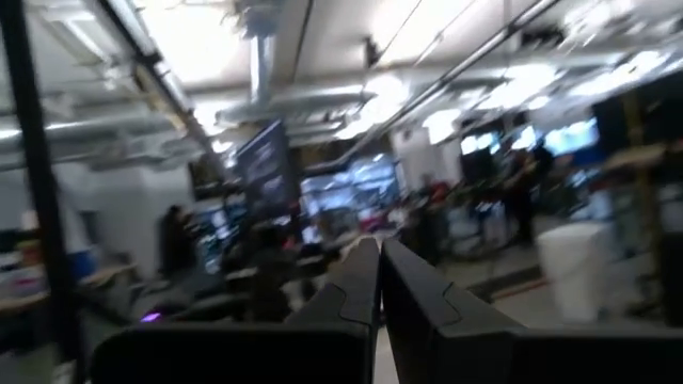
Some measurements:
Looking through the camera, the point at (137, 209) is about 4.28 meters away.
In the depth comparison of the point at (379, 90) and the point at (310, 28), the closer one is the point at (310, 28).
The point at (461, 276) is at a depth of 3.92 meters.
The z-distance from the camera to the point at (633, 65) is 4.48 meters.
